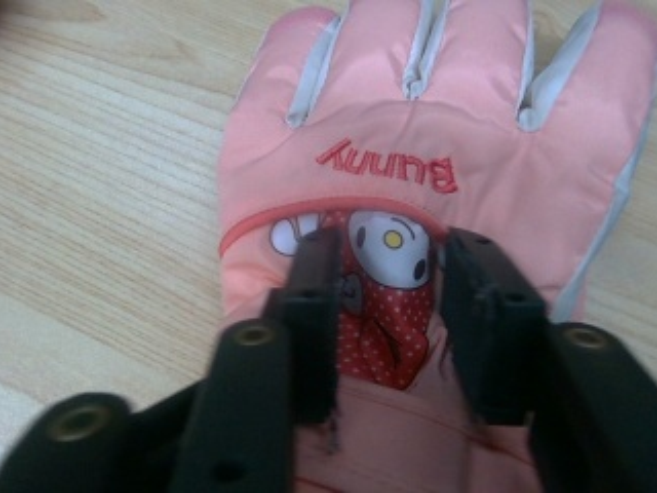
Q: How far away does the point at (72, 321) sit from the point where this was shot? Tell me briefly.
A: Roughly 123 mm from the viewpoint.
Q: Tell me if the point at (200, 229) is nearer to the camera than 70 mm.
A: no
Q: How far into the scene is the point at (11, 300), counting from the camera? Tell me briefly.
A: 125 mm or so.
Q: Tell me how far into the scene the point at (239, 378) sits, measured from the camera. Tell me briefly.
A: Approximately 62 mm.
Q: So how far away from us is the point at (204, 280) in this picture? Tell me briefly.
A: The depth is 128 mm.
